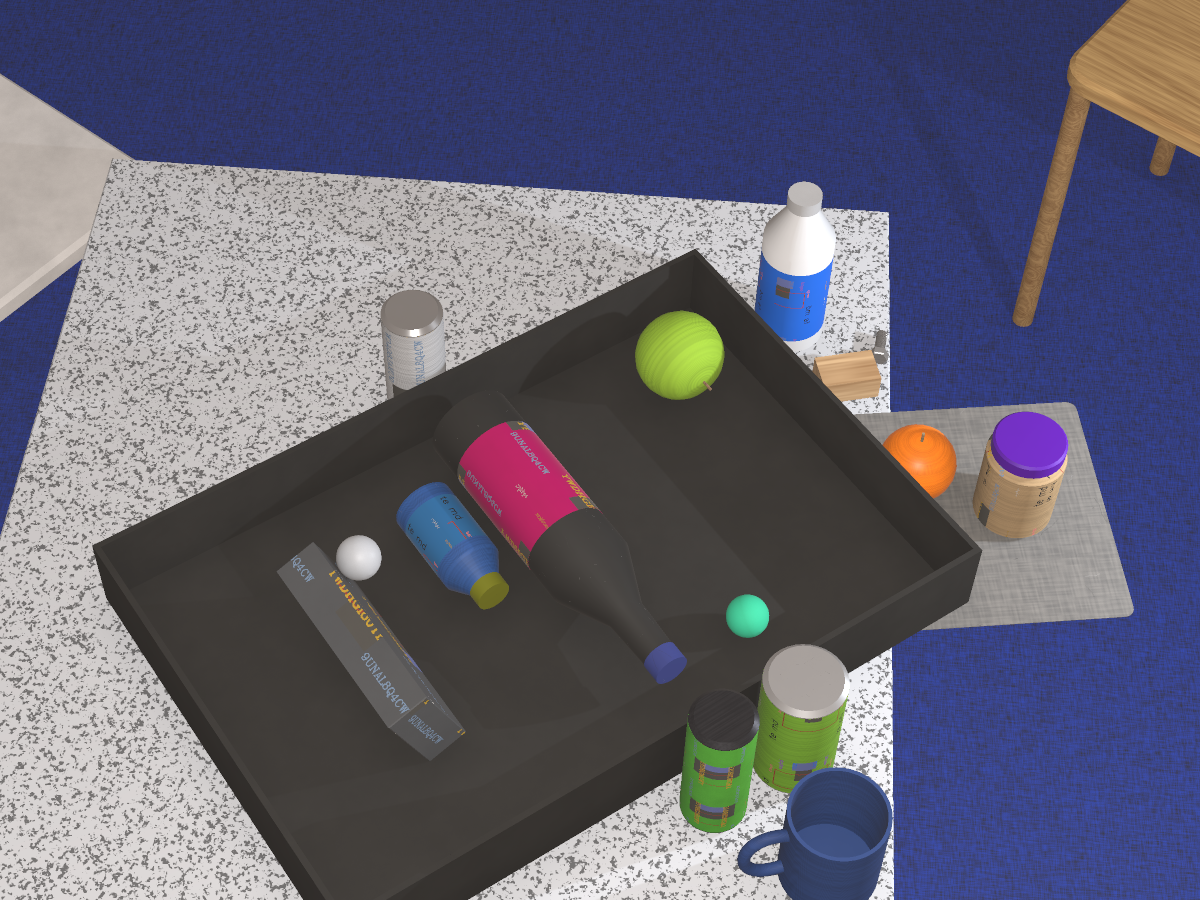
From where the camera is, is the block @ (x=849, y=375) the more distant one compared to the can @ (x=718, y=760)?
Yes.
Report the depth value at the surface at (x=598, y=584). In m, please.
1.80m.
Report the depth value at the ball @ (x=747, y=616). In m, please.
1.82m.
Which is farther from the spot the photo was taken from, the surface at (x=611, y=760) or the surface at (x=229, y=157)?
The surface at (x=229, y=157).
What's the distance to the surface at (x=845, y=880) from the camera position, in m?
1.65m.
The surface at (x=405, y=297) or the surface at (x=897, y=409), farther from camera?
The surface at (x=897, y=409).
